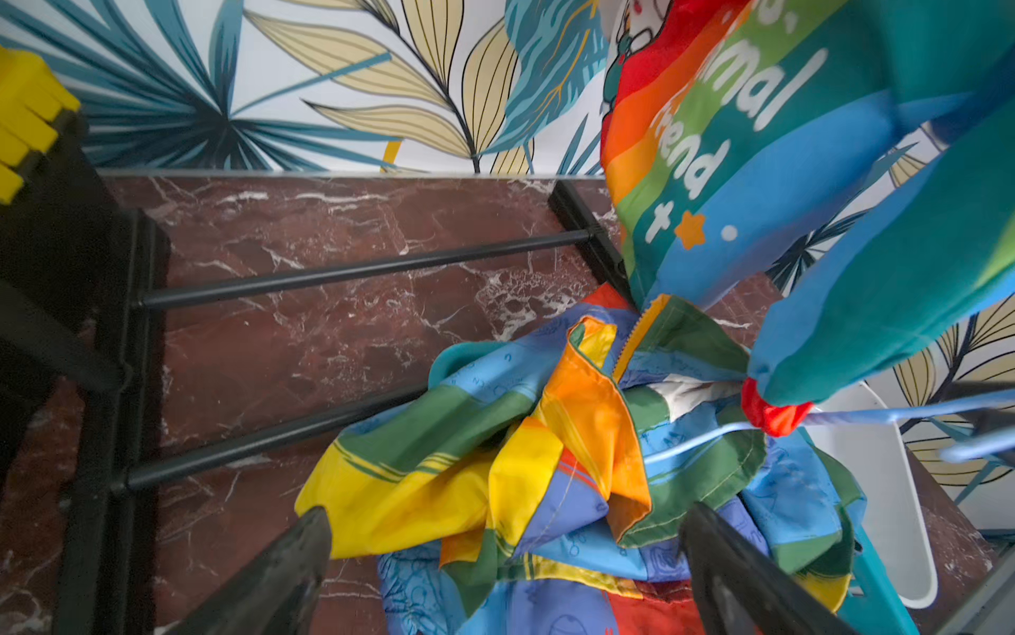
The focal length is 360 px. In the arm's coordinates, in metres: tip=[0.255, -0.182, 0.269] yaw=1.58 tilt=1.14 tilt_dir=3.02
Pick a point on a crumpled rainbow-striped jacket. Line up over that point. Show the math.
Crumpled rainbow-striped jacket: at (495, 468)
Spot straight below the gripper: (447, 557)
Offset right in the image ≈ 0.013 m
Offset up in the image ≈ 0.030 m
Image right, in the arm's axes = (cos(yaw), sin(yaw)) = (cos(1.58), sin(1.58)) = (-0.009, 1.000)
Image up, in the arm's axes = (-sin(yaw), cos(yaw)) = (-1.000, -0.009)
Move = offset right * image right + offset up * image up = 0.013 * (-0.009, 1.000) + 0.030 * (-1.000, -0.009) = (-0.030, 0.013) m
New position = tip + move = (0.255, -0.182) + (-0.030, 0.013) = (0.225, -0.169) m
Distance to move = sqrt((-0.030)^2 + 0.013^2) = 0.033 m
Lined up before moving (within 0.02 m)? 0.033 >= 0.02, so no
